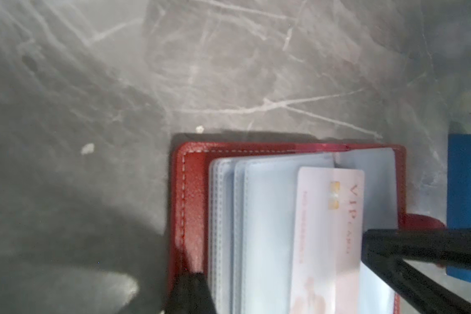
1. Horizontal alignment with the white credit card seen at (328,227) requires moving which way, left or right?
Hmm, right.
2. Along the direction of approach, how far does the white credit card seen at (328,227) lie ahead of the tips?
Something like 2.7 cm.
